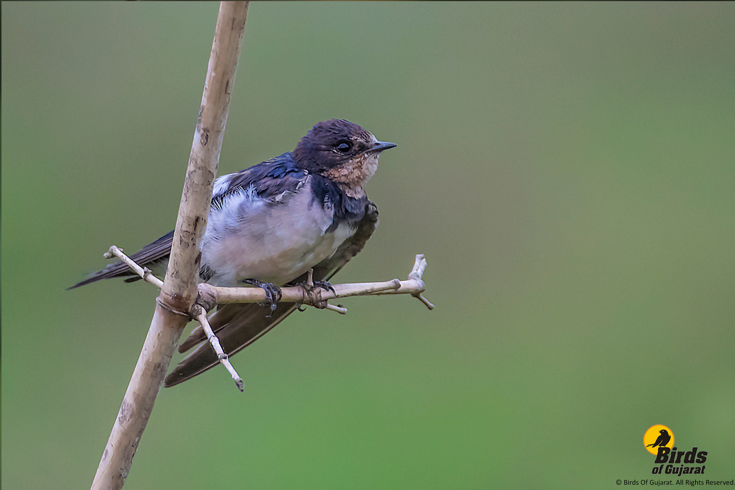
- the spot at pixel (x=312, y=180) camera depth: 31.3 centimeters
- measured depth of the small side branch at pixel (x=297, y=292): 30.6 centimeters
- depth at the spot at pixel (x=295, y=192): 30.7 centimeters
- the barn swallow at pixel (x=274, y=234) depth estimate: 30.4 centimeters
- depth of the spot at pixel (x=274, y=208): 30.7 centimeters
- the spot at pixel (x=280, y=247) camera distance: 30.3 centimeters
